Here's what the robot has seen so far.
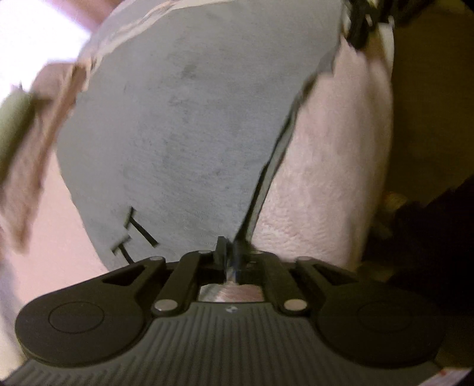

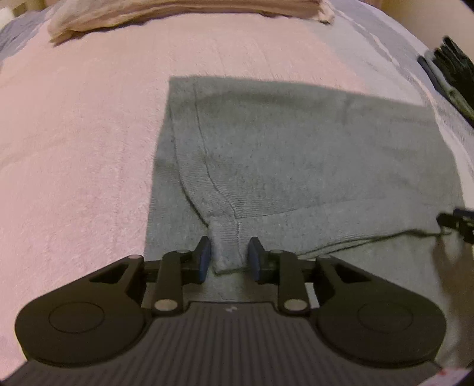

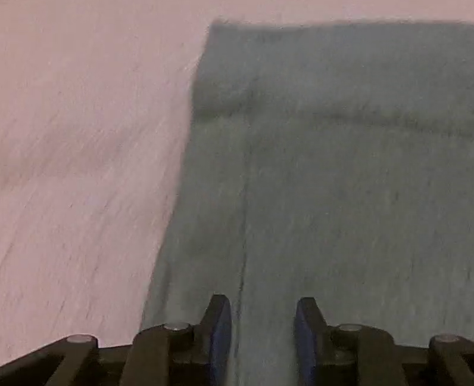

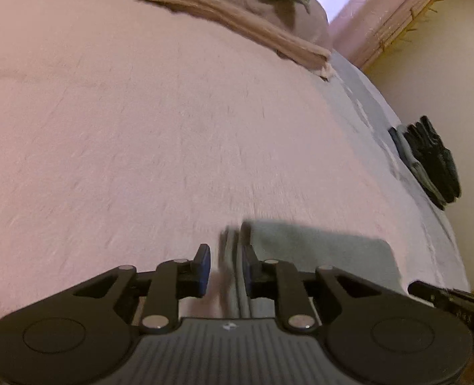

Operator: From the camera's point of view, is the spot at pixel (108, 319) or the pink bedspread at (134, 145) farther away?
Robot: the pink bedspread at (134, 145)
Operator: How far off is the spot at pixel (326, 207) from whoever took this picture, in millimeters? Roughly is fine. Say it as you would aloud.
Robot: three hundred nineteen millimetres
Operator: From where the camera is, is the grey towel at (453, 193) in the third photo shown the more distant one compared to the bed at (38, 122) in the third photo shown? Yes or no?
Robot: no
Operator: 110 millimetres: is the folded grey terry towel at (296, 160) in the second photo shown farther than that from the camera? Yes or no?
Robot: yes
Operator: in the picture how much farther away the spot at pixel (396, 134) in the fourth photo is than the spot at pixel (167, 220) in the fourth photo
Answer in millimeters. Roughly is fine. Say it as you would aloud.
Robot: six hundred fifty-eight millimetres
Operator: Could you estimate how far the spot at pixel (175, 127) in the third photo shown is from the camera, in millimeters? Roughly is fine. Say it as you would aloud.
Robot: two hundred fifty-one millimetres
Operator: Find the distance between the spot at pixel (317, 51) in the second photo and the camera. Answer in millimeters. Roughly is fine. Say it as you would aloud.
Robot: two hundred ninety-eight millimetres
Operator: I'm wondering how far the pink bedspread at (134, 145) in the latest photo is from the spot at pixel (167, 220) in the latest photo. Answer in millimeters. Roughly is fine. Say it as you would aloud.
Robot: seventy-six millimetres
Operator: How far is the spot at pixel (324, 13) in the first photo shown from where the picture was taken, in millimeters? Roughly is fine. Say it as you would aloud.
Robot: one hundred eighty-three millimetres
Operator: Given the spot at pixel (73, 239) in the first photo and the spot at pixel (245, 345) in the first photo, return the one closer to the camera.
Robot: the spot at pixel (245, 345) in the first photo
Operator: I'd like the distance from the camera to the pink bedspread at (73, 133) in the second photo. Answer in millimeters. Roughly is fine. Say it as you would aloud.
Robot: one hundred eighty-six millimetres
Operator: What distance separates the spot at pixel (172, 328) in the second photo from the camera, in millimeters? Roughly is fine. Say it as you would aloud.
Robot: fifty-one millimetres
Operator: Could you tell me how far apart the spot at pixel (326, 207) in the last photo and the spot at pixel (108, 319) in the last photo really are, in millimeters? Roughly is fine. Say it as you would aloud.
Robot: three hundred five millimetres
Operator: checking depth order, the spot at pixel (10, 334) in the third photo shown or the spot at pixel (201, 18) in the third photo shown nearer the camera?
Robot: the spot at pixel (10, 334) in the third photo shown
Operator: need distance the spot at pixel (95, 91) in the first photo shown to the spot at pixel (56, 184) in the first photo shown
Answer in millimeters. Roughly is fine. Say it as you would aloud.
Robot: two hundred seventy-nine millimetres
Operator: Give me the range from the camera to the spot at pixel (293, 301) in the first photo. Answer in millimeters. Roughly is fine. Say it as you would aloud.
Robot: sixty-two millimetres
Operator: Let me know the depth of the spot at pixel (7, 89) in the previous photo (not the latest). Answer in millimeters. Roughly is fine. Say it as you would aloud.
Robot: two hundred ninety-five millimetres
